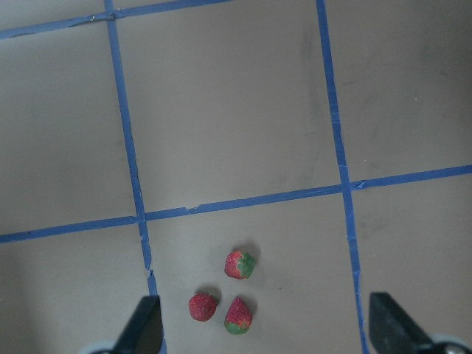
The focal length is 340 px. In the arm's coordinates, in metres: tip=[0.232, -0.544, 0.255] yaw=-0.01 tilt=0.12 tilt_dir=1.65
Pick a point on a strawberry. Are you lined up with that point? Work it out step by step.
Strawberry: at (238, 320)
Spot straight below the gripper: (252, 230)
Offset right in the picture ≈ -0.018 m
Offset up in the picture ≈ -0.096 m
Picture right, in the arm's axes = (cos(yaw), sin(yaw)) = (cos(-0.01), sin(-0.01)) = (1.000, -0.010)
Picture up, in the arm's axes = (-sin(yaw), cos(yaw)) = (0.010, 1.000)
Move = offset right · picture right + offset up · picture up = -0.018 · (1.000, -0.010) + (-0.096) · (0.010, 1.000) = (-0.019, -0.096) m
Target = tip + move = (0.232, -0.544) + (-0.019, -0.096) = (0.213, -0.640) m
Length of the move = √((-0.019)² + (-0.096)²) = 0.098 m
Lined up (within 0.02 m)? 0.098 ≥ 0.02, so no
